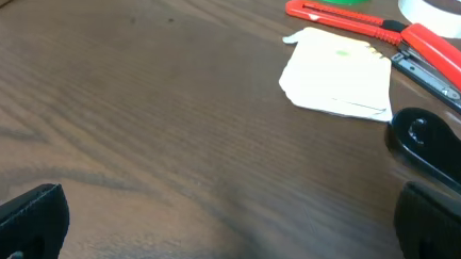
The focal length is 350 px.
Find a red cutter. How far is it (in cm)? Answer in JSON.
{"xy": [429, 61], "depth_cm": 28.0}
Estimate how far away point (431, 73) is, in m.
0.290
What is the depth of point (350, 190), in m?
0.233
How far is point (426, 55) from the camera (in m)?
0.280
